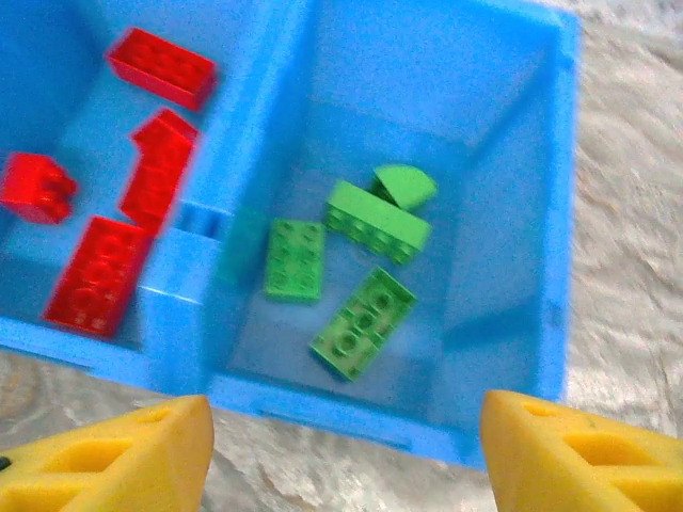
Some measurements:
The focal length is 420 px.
Q: Suppose the long green brick at column 378, row 224 and the glossy red brick at column 96, row 287 switched positions. On which side of the long green brick at column 378, row 224 would the glossy red brick at column 96, row 287 then be, right or left?
A: right
Q: If I stand where the camera is, which way do I move my hand to go from the long green brick at column 378, row 224 to the glossy red brick at column 96, row 287, left or right?
A: left
